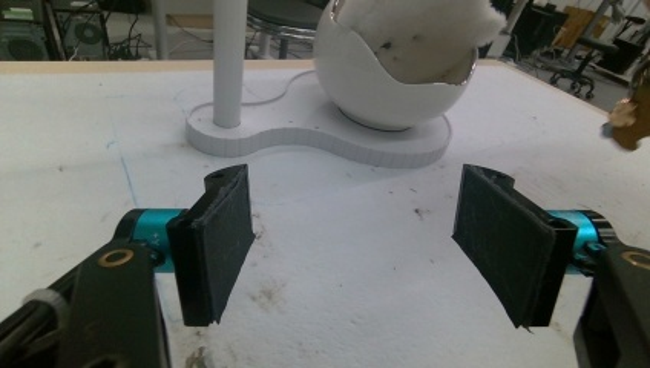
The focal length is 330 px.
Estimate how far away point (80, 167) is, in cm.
20.6
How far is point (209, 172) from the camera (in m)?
0.229
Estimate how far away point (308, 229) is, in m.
0.207
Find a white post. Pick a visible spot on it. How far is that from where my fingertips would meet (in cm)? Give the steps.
Where the fingertips would meet: pixel (353, 206), depth ≈ 11.4 cm
White post: pixel (229, 26), depth ≈ 21.0 cm
Ahead = object depth - fingertip depth = 21.0 - 11.4 = 9.6 cm
Right of the fingertips ≈ -7.0 cm
Down from the fingertips ≈ -10.7 cm
Total distance = √(ahead² + right² + down²) = √(9.6² + (-7.0)² + (-10.7)²) = 16.0 cm
